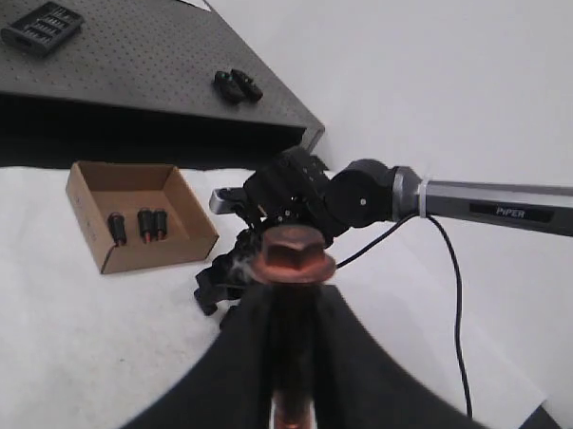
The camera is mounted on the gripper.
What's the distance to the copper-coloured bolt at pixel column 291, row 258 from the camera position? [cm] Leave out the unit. 10.8
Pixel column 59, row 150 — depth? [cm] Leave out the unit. 69.6
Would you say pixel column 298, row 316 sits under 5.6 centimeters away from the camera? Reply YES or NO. NO
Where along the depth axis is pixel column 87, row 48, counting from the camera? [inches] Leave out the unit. 32.6
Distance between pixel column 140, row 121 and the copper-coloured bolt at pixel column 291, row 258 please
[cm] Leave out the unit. 74.5
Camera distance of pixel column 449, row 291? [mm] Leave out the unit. 909
